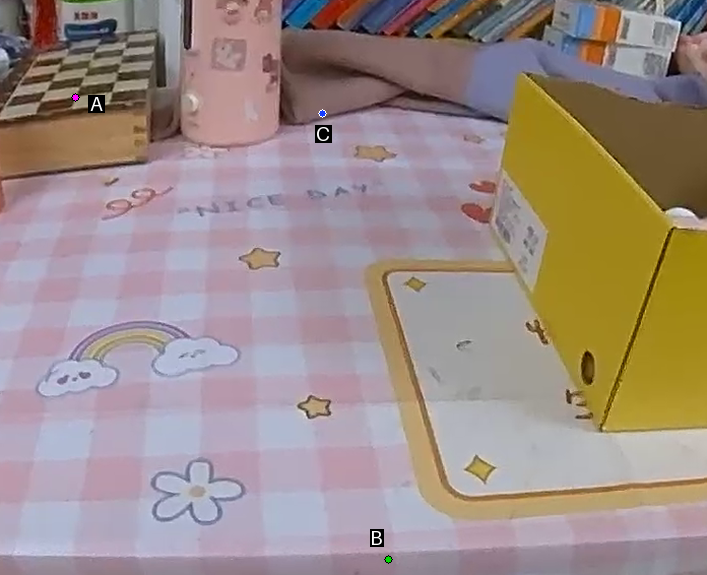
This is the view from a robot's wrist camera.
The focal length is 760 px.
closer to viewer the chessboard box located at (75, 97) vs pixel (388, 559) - pixel (388, 559)
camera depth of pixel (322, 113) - 69.0 centimetres
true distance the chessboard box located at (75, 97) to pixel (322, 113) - 22.2 centimetres
